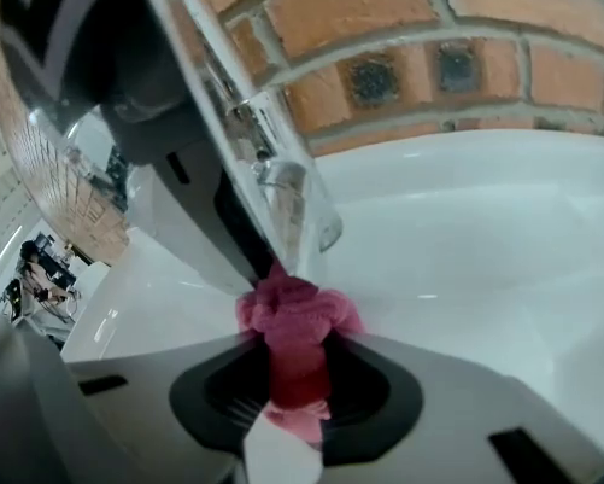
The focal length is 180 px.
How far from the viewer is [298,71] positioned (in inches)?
4.14

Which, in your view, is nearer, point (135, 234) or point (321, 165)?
point (321, 165)

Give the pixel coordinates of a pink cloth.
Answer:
(297, 318)

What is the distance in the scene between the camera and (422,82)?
0.09m

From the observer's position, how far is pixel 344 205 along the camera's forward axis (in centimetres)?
15.6

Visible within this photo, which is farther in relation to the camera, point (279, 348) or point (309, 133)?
point (309, 133)

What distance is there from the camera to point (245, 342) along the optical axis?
0.08 metres

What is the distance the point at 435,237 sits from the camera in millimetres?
116

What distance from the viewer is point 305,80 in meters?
0.11

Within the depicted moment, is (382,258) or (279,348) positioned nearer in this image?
(279,348)

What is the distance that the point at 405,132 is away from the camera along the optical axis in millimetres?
121

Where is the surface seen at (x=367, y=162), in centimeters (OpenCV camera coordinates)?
(5.4, -6.6, 13.9)

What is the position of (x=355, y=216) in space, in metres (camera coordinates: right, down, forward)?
(0.045, -0.021, 0.149)

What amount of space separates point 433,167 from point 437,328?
117 mm

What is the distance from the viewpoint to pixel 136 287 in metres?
0.26

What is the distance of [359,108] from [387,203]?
7.9cm

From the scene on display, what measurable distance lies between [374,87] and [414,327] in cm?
16.9

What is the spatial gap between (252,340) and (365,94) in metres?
0.18
